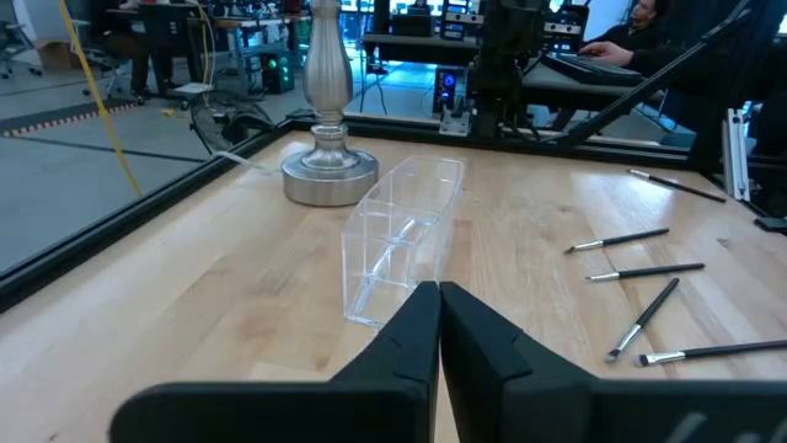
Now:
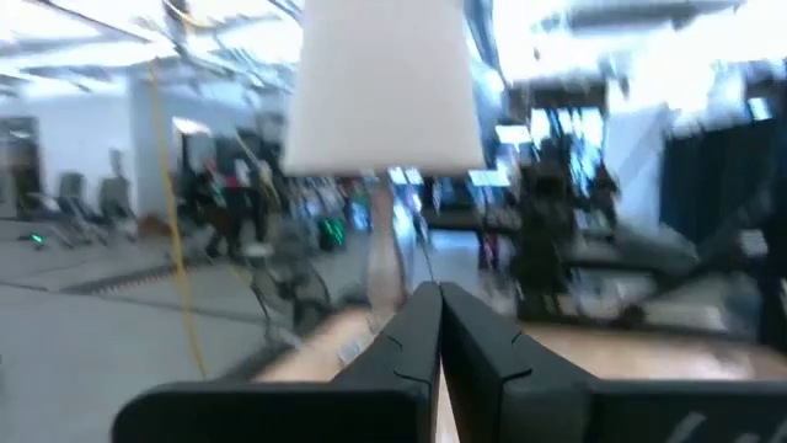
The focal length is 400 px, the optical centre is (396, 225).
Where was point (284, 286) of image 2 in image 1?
[226, 121]
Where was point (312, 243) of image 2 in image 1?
[255, 80]
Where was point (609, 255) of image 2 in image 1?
[566, 87]
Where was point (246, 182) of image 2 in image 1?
[167, 2]
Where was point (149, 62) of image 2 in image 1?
out of view
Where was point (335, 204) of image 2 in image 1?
[276, 33]
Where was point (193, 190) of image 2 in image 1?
[101, 9]
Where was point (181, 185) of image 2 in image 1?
[81, 2]
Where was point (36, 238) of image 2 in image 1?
out of view
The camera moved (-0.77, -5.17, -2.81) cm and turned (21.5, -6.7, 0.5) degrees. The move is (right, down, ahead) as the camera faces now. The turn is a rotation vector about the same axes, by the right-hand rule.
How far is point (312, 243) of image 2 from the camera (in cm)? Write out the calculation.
In image 1: (255, 80)
Lens distortion: small
Without the rotation = (255, 80) rotated by (-21.5, 6.7, -0.5) degrees = (312, 239)
Parallax in y = 239 - 243 = -4 px, too small to triangulate
Depth by eye ~ 505.2 cm
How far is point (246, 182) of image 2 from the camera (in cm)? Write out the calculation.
In image 1: (167, 2)
Lens distortion: small
Without the rotation = (167, 2) rotated by (-21.5, 6.7, -0.5) degrees = (246, 179)
Parallax in y = 179 - 182 = -3 px, too small to triangulate
Depth by eye ~ 477.3 cm
